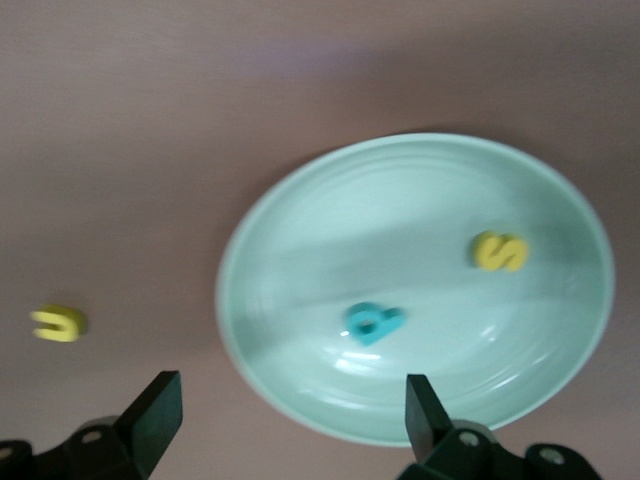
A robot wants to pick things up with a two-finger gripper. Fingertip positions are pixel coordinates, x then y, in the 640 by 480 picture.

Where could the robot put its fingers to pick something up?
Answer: [[27, 314], [98, 327]]

